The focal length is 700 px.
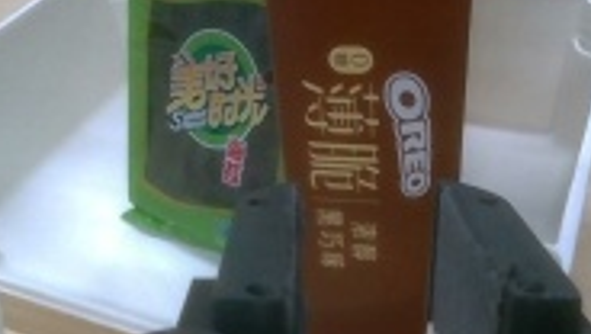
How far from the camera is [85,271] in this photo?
330mm

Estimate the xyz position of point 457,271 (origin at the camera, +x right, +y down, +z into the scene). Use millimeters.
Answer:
(22, 14, 92)

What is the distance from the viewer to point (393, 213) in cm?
21.4

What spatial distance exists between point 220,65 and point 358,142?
0.112 meters

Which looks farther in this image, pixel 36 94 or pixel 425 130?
pixel 36 94

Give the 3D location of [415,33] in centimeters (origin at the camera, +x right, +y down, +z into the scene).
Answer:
(3.1, -3.4, 18.1)

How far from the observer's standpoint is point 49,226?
35.5 centimetres

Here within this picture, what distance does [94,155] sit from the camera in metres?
0.397

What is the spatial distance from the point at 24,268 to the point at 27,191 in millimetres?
59

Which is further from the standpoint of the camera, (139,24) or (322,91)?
(139,24)

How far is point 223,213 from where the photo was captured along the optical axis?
1.010 ft

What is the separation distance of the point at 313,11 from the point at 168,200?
0.547 feet

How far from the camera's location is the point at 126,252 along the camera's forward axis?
33.7 centimetres

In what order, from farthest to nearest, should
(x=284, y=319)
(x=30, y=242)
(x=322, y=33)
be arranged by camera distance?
1. (x=30, y=242)
2. (x=322, y=33)
3. (x=284, y=319)

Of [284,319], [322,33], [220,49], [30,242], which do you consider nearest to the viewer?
[284,319]

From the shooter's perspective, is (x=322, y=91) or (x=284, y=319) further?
(x=322, y=91)

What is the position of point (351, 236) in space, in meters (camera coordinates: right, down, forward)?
(0.018, 0.022, 0.222)

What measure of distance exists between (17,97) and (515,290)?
1.141 ft

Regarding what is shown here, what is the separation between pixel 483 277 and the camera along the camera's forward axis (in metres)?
0.082

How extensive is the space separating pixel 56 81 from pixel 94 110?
0.034 m

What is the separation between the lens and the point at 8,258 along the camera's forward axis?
34.1 centimetres

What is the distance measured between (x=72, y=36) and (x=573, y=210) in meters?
0.297

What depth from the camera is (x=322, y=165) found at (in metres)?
0.210
